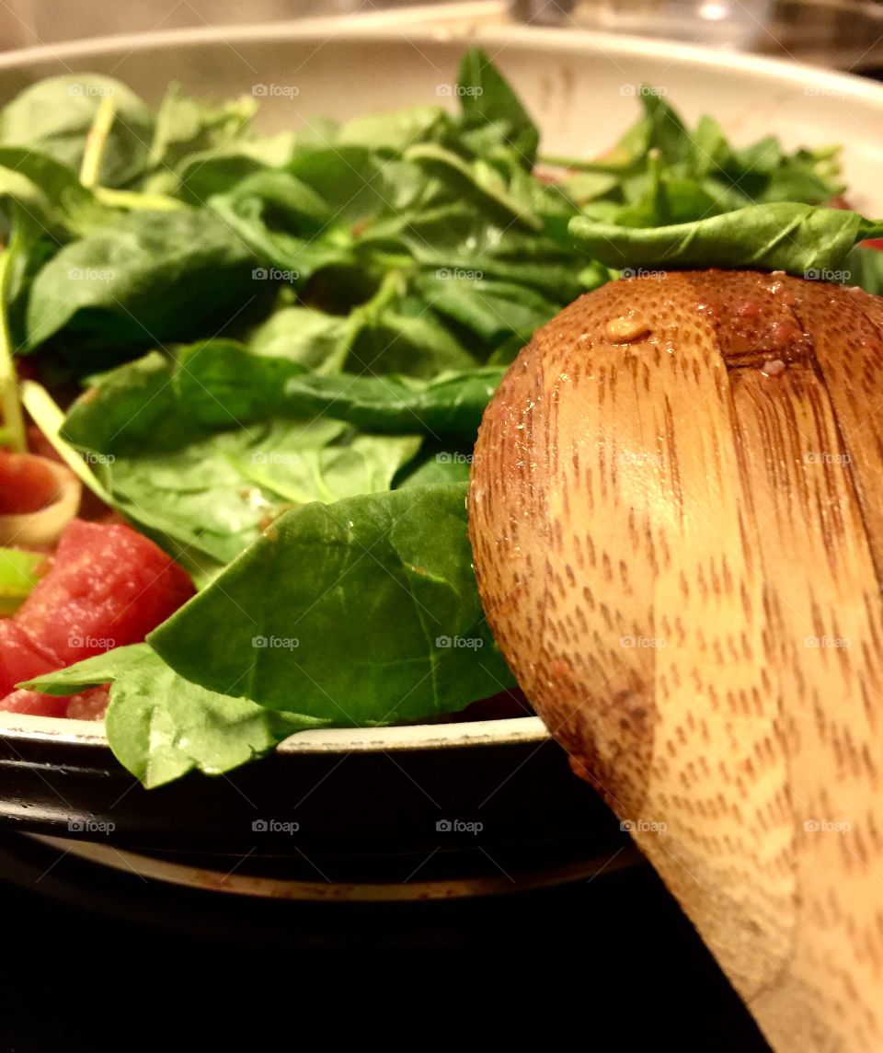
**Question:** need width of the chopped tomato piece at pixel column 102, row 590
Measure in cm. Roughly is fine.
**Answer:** 2 centimeters

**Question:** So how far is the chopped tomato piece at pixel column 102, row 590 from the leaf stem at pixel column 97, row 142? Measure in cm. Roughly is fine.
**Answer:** Roughly 13 centimeters in a straight line.

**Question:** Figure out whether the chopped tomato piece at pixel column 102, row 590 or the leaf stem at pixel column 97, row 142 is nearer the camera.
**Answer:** Should be the chopped tomato piece.

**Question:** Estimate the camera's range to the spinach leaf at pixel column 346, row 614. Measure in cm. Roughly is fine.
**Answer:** About 20 centimeters from the camera.

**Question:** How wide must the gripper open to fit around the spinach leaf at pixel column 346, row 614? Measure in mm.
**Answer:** The spinach leaf at pixel column 346, row 614: about 31 millimeters.

